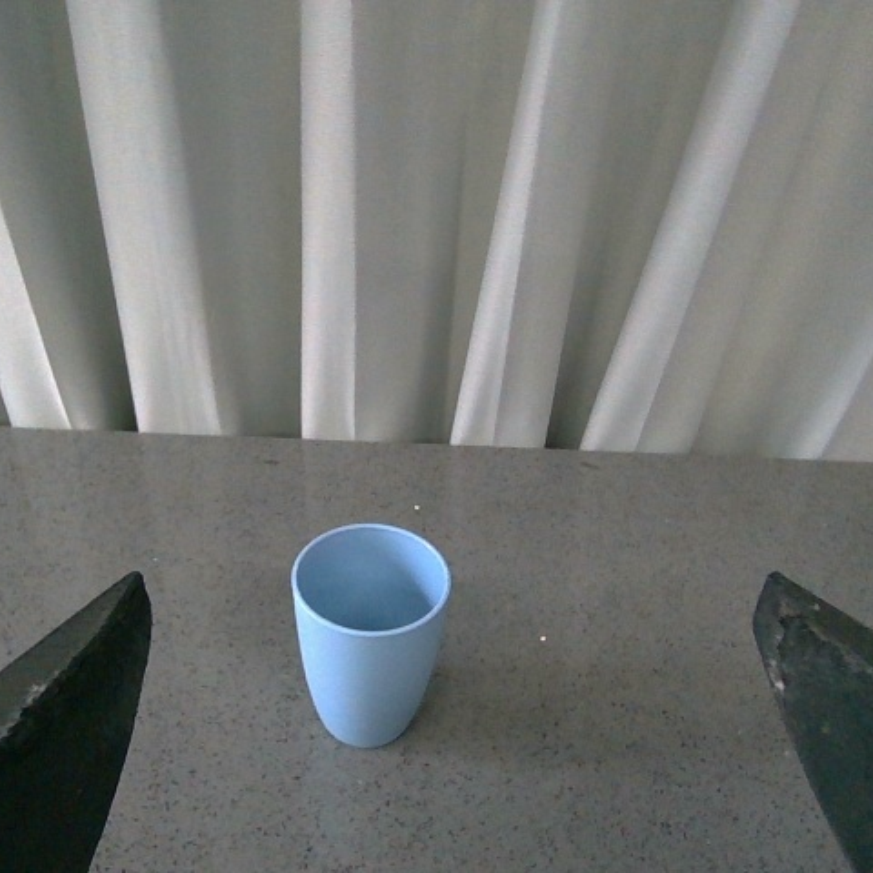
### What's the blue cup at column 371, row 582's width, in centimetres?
6.7 centimetres.

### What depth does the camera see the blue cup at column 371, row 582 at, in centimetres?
40.1 centimetres.

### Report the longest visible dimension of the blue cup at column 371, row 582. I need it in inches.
4.6 inches.

